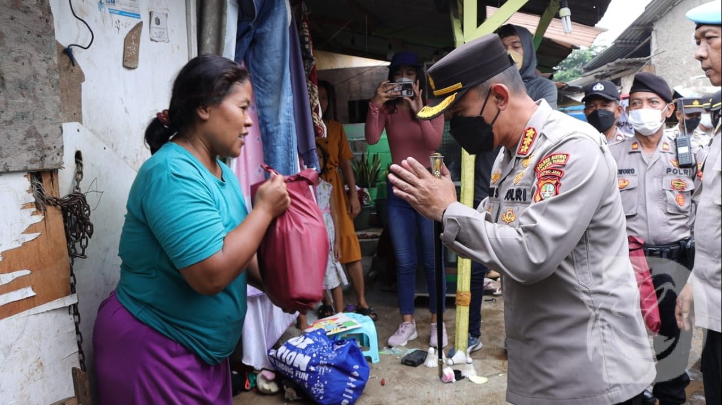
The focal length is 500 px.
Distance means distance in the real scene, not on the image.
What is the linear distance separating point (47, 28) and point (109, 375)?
55.9 inches

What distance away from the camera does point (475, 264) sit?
3996mm

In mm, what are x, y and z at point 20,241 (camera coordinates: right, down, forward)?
(-1353, 154, 1973)

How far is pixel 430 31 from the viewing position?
257 inches

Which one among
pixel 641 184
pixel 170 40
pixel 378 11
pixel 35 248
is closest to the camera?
pixel 35 248

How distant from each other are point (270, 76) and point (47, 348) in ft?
6.78

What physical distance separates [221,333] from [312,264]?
452 mm

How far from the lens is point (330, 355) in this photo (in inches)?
126

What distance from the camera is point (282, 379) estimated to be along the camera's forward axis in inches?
136

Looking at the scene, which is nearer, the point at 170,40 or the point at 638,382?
the point at 638,382

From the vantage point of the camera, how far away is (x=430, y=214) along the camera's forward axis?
5.82 feet

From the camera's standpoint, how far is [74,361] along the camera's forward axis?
219 centimetres

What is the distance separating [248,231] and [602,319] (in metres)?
1.22

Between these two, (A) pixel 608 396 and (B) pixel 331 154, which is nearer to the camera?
(A) pixel 608 396

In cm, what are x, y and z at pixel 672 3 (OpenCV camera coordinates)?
(794, -509, 1268)

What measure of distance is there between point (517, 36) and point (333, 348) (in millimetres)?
2846

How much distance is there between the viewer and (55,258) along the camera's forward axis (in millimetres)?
2104

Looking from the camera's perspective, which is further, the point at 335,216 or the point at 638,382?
the point at 335,216

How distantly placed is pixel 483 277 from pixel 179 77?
2.96 metres

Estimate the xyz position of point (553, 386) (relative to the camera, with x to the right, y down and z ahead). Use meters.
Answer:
(0.65, 0.63, 1.69)

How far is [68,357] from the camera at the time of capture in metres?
2.17

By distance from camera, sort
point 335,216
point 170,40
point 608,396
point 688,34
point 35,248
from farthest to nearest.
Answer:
point 688,34, point 335,216, point 170,40, point 35,248, point 608,396

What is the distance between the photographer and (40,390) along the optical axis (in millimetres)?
2049
